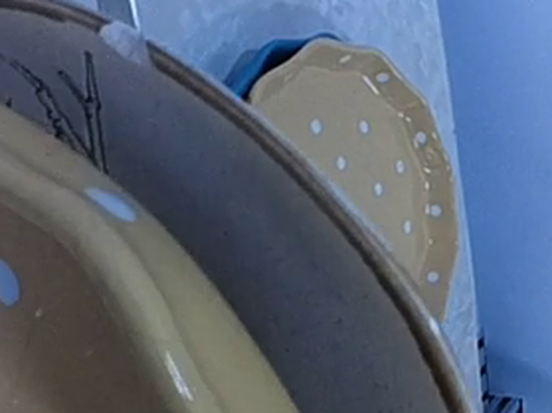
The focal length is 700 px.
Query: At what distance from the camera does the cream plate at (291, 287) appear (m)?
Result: It's about 0.096 meters away.
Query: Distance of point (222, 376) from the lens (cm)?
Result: The depth is 7.4 centimeters.
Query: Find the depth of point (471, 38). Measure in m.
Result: I'd say 0.596 meters.
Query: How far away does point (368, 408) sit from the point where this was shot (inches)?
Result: It's 3.7 inches away.
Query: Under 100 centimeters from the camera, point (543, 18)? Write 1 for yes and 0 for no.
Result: 1
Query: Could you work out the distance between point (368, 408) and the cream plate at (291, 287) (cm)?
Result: Roughly 2.0 centimeters.
